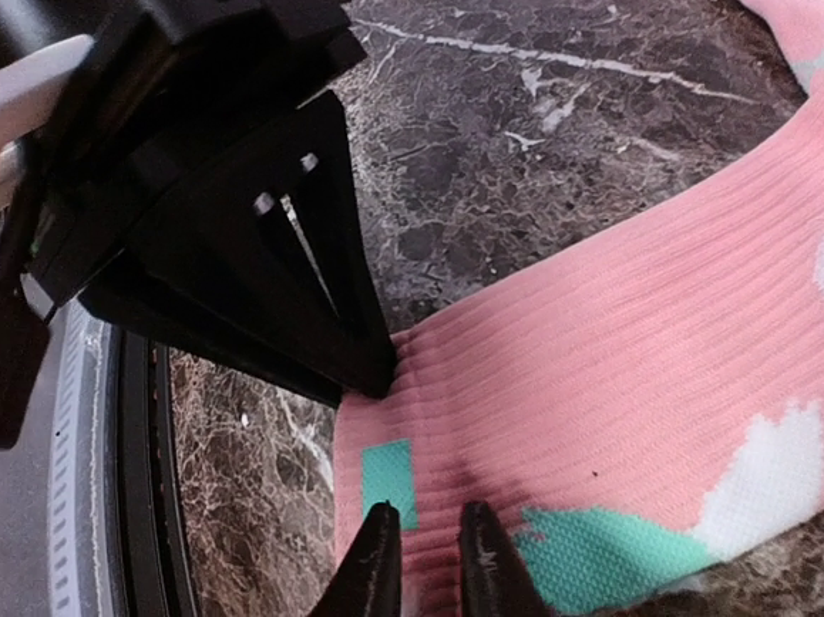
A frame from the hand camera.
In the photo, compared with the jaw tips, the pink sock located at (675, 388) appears higher.
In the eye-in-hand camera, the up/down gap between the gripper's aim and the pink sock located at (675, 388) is 2.6 cm up.
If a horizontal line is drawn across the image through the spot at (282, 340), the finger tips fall below it.
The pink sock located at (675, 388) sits 9.2 cm from the camera.
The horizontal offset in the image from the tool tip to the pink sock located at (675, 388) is 5.1 cm right.
